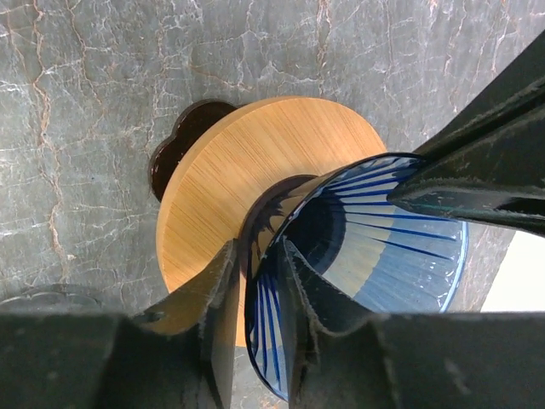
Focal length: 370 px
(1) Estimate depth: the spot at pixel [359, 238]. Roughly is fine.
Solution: 17cm.
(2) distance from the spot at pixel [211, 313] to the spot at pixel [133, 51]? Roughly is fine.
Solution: 17cm.
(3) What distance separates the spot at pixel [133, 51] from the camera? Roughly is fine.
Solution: 20cm.
